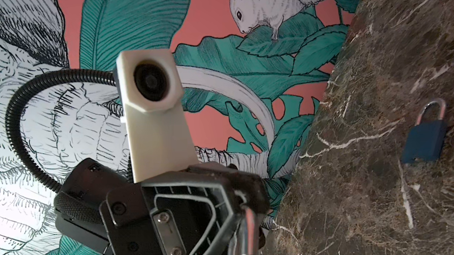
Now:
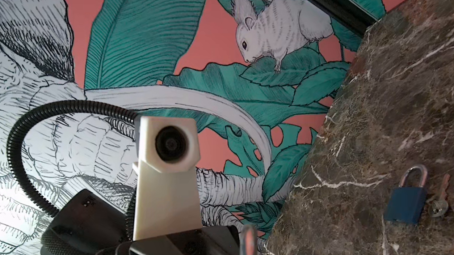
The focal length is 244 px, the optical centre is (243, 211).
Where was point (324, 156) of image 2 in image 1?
[330, 120]
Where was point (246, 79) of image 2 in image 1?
[243, 51]
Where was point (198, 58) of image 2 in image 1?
[193, 33]
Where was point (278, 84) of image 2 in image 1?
[276, 54]
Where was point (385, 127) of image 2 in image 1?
[394, 74]
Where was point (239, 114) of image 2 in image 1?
[238, 88]
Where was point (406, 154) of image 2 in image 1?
[420, 94]
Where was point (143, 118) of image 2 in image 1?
moved
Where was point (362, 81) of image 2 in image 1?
[364, 37]
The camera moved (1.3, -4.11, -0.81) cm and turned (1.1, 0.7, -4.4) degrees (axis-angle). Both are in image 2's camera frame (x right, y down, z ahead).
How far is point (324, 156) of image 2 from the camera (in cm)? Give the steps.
Match in image 1: (330, 120)
Lens distortion: small, but non-square pixels can throw off triangulation
Depth ≈ 49.1 cm
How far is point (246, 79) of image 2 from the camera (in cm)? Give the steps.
Match in image 1: (243, 51)
Lens distortion: small, but non-square pixels can throw off triangulation
Depth ≈ 57.1 cm
